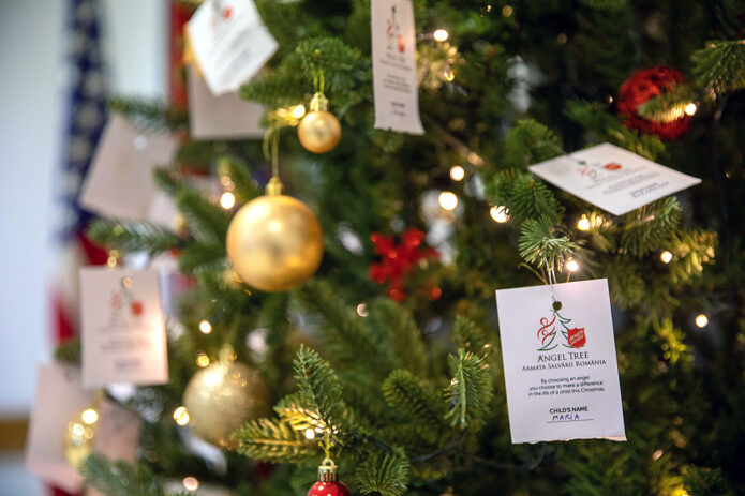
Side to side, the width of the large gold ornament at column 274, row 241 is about 6.5 centimetres.
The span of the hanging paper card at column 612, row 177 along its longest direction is 10.3 centimetres.
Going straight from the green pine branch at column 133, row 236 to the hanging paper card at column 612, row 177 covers 38.3 centimetres.
